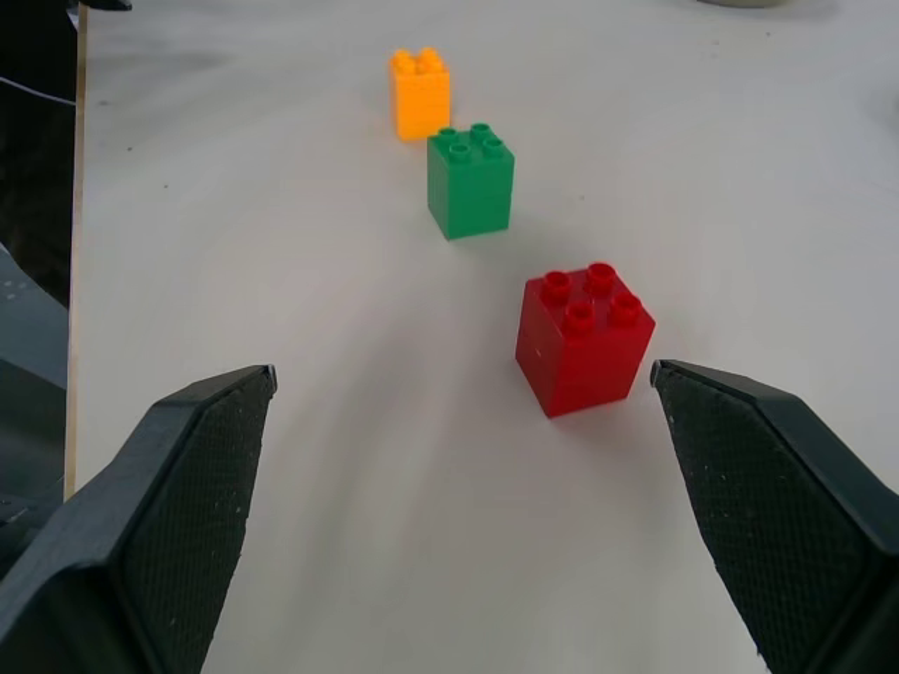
> Scanning this photo from top to bottom, which of the red cube at pixel x=585, y=330 or the green cube at pixel x=469, y=162 do you reach last?
Options: the green cube | the red cube
the red cube
> When swapping the red cube at pixel x=585, y=330 and the orange cube at pixel x=419, y=80, which object travels toward the left of the frame: the orange cube at pixel x=419, y=80 or the red cube at pixel x=585, y=330?
Options: the red cube | the orange cube
the red cube
> A horizontal scan of the image sees the red cube at pixel x=585, y=330 before the orange cube at pixel x=419, y=80. At which edge, right or left, does the scan finish?
Options: right | left
left
> Switching sharp focus from the orange cube at pixel x=419, y=80 to the red cube at pixel x=585, y=330, should the focus distance move nearer or farther?
Options: nearer | farther
nearer
